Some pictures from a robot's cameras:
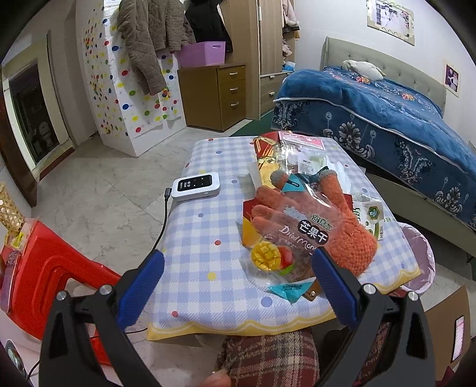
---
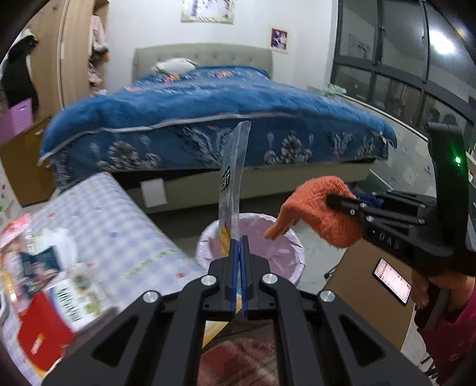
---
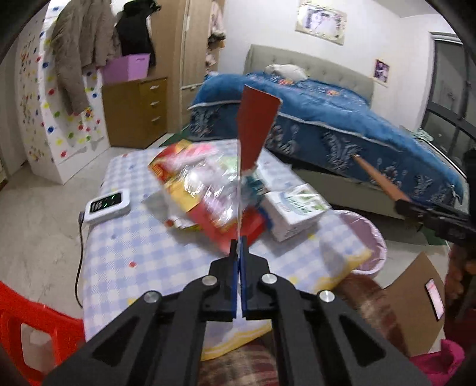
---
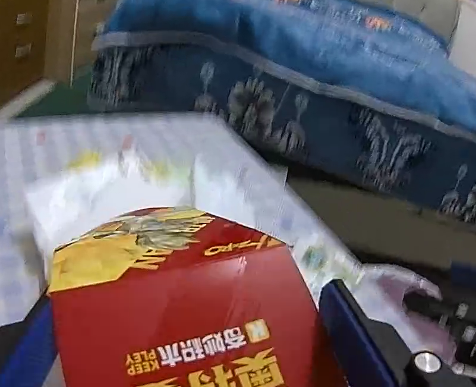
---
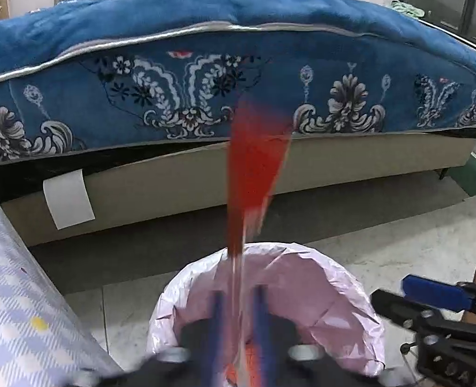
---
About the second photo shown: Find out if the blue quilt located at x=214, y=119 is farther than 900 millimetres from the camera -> Nope
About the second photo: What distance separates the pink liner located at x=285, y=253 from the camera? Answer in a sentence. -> I'd estimate 512 millimetres.
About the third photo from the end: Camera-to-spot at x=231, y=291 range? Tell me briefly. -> 76 millimetres from the camera.
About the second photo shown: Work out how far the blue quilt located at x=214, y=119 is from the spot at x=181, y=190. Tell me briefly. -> Around 296 millimetres, point to point.
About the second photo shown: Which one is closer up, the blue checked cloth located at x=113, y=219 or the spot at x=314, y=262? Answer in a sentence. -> The blue checked cloth located at x=113, y=219 is in front.
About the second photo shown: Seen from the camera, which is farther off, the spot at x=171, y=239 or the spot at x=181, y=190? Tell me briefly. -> The spot at x=171, y=239, I'd say.
